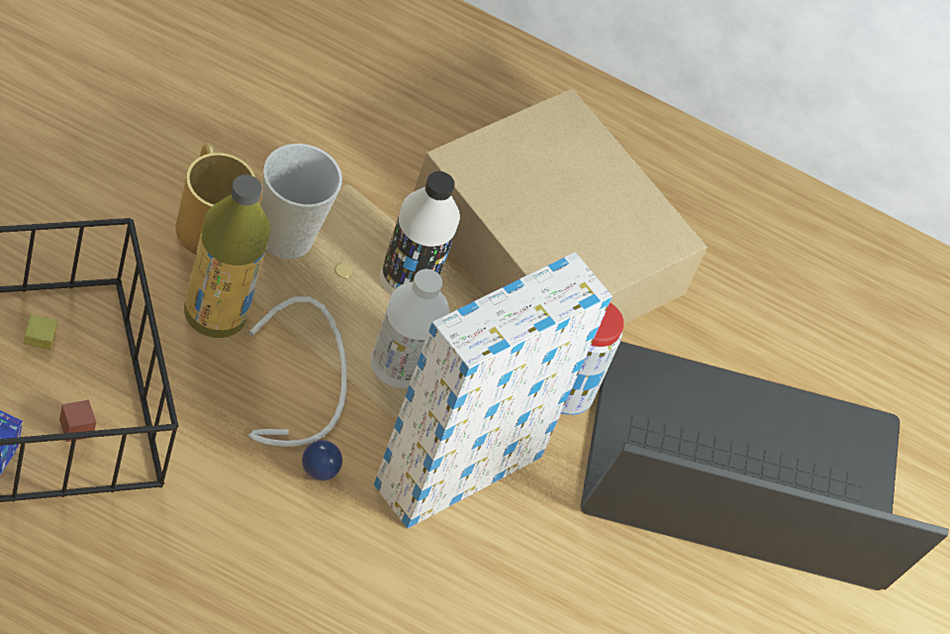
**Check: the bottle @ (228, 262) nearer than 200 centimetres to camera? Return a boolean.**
False

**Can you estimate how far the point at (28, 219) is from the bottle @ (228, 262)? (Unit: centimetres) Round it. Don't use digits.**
Twenty-eight centimetres.

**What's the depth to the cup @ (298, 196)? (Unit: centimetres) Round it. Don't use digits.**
Three hundred seventeen centimetres.

